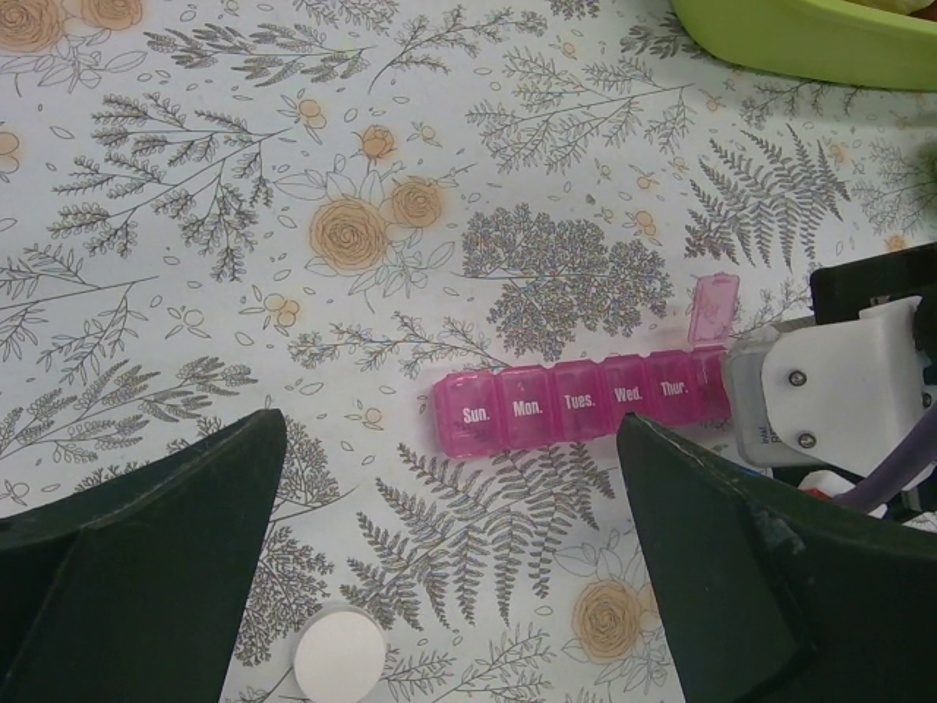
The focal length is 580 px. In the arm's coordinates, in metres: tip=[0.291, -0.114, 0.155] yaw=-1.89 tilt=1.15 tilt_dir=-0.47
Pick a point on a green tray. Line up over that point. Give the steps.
Green tray: at (824, 40)
Going straight down, the gripper lands at: (367, 459)
Offset right in the picture ≈ 0.257 m
Offset up in the picture ≈ 0.254 m
Picture right, in the arm's axes = (cos(yaw), sin(yaw)) = (cos(-1.89), sin(-1.89)) = (-0.314, -0.949)
Picture up, in the arm's axes = (-sin(yaw), cos(yaw)) = (0.949, -0.314)
Move = offset right × picture right + offset up × picture up = 0.257 × (-0.314, -0.949) + 0.254 × (0.949, -0.314) = (0.160, -0.324) m
New position = tip + move = (0.291, -0.114) + (0.160, -0.324) = (0.451, -0.438) m
Length of the move = √(0.160² + (-0.324)²) = 0.361 m
Lined up before moving (within 0.02 m)? 0.361 ≥ 0.02, so no
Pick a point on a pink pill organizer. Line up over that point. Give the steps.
Pink pill organizer: at (574, 402)
Going straight down, the gripper lands at: (367, 459)
Offset right in the picture ≈ 0.097 m
Offset up in the picture ≈ 0.029 m
Picture right, in the arm's axes = (cos(yaw), sin(yaw)) = (cos(-1.89), sin(-1.89)) = (-0.314, -0.949)
Picture up, in the arm's axes = (-sin(yaw), cos(yaw)) = (0.949, -0.314)
Move = offset right × picture right + offset up × picture up = 0.097 × (-0.314, -0.949) + 0.029 × (0.949, -0.314) = (-0.003, -0.101) m
New position = tip + move = (0.291, -0.114) + (-0.003, -0.101) = (0.288, -0.215) m
Length of the move = √((-0.003)² + (-0.101)²) = 0.101 m
Lined up before moving (within 0.02 m)? 0.101 ≥ 0.02, so no
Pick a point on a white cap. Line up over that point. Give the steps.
White cap: at (340, 652)
Going straight down, the gripper lands at: (367, 459)
Offset right in the picture ≈ -0.010 m
Offset up in the picture ≈ -0.082 m
Picture right, in the arm's axes = (cos(yaw), sin(yaw)) = (cos(-1.89), sin(-1.89)) = (-0.314, -0.949)
Picture up, in the arm's axes = (-sin(yaw), cos(yaw)) = (0.949, -0.314)
Move = offset right × picture right + offset up × picture up = -0.010 × (-0.314, -0.949) + (-0.082) × (0.949, -0.314) = (-0.075, 0.035) m
New position = tip + move = (0.291, -0.114) + (-0.075, 0.035) = (0.216, -0.079) m
Length of the move = √((-0.075)² + 0.035²) = 0.083 m
Lined up before moving (within 0.02 m)? 0.083 ≥ 0.02, so no
